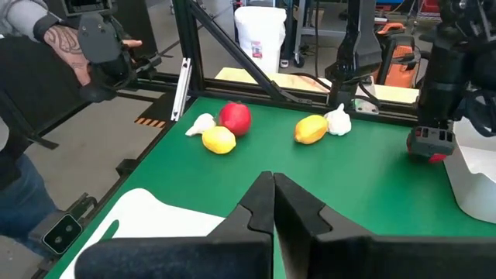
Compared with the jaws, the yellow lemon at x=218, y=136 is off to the left.
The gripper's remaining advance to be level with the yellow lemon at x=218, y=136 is thirty-five centimetres.
